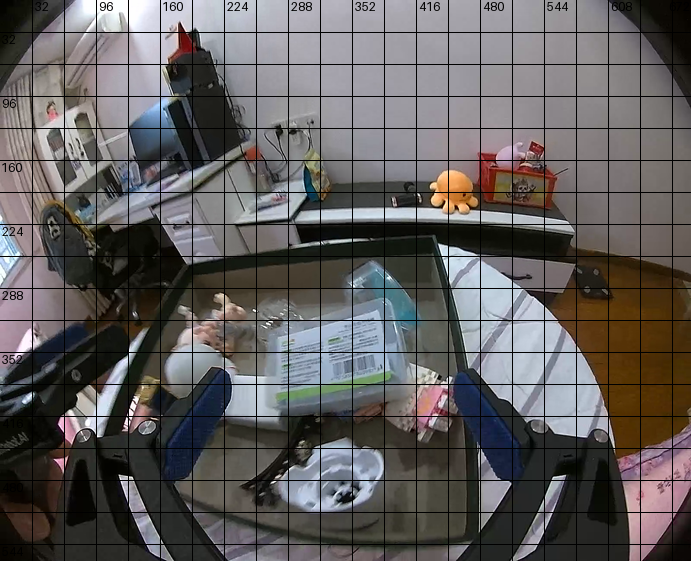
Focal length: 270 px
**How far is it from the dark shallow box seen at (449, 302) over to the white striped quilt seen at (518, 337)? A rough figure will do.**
roughly 0.09 meters

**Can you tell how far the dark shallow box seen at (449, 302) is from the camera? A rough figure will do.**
roughly 0.18 meters

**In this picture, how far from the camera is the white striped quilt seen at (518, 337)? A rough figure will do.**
roughly 0.19 meters

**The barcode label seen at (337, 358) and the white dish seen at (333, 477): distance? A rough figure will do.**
roughly 0.07 meters

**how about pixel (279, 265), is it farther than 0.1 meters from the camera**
yep

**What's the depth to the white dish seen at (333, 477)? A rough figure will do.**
roughly 0.12 meters

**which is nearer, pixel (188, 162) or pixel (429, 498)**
pixel (429, 498)

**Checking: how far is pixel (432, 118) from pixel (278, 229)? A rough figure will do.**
roughly 0.85 meters

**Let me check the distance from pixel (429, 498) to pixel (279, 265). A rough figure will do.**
roughly 0.24 meters

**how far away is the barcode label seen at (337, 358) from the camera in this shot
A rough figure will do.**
roughly 0.15 meters

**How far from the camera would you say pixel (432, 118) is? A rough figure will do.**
roughly 0.93 meters

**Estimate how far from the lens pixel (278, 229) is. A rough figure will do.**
roughly 1.11 meters

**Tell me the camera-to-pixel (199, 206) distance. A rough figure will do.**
roughly 0.92 meters

